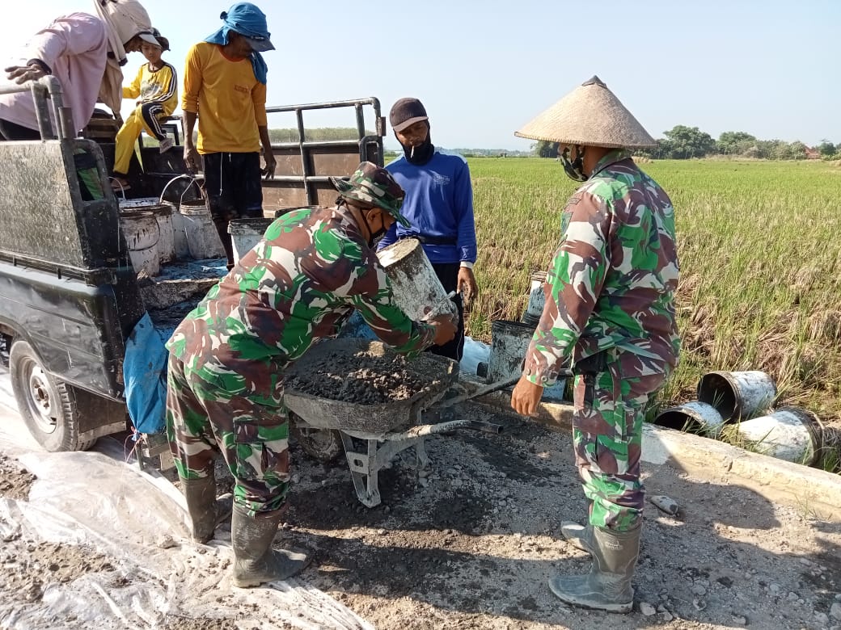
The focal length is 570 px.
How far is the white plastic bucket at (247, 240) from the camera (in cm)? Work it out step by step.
Edge pixels: (233, 258), (273, 219)
Physical size ≈ 35.6 cm
Size in the image = √((273 − 233)² + (258 − 219)²) = 56 px
Distance from the camera = focal length × physical size / size in the image = 570 × 35.6 / 56 = 362.4 cm
